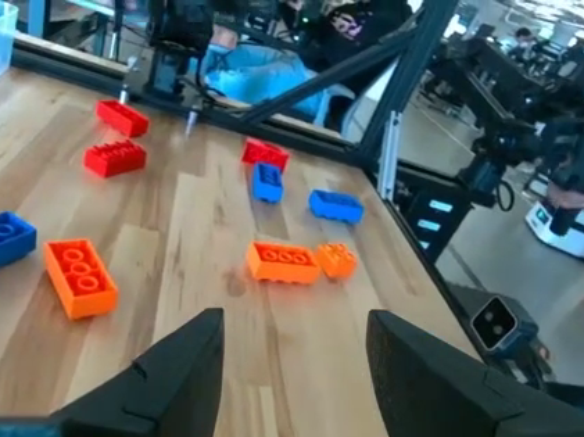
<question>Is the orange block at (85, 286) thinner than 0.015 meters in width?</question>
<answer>no</answer>
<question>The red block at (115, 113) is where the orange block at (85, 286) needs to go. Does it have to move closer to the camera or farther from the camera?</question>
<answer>farther</answer>
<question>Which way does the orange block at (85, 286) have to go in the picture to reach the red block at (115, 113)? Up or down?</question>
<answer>up</answer>
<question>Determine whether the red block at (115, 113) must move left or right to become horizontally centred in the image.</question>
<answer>right</answer>
